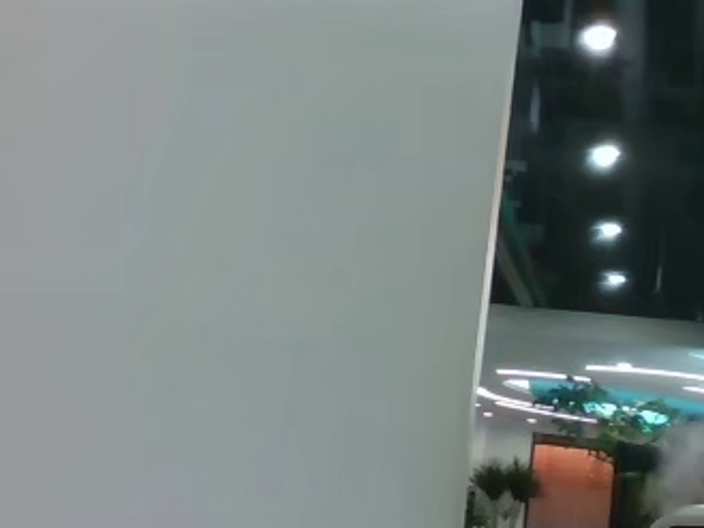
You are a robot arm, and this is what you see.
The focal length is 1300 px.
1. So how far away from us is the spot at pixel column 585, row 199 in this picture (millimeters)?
5132 mm.
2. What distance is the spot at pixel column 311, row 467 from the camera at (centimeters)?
78 cm.
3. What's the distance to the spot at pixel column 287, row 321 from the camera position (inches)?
31 in.
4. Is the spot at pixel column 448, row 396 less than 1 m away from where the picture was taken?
Yep.
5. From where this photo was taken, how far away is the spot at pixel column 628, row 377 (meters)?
4.74 m.
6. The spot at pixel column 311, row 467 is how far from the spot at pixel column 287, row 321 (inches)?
4 in.
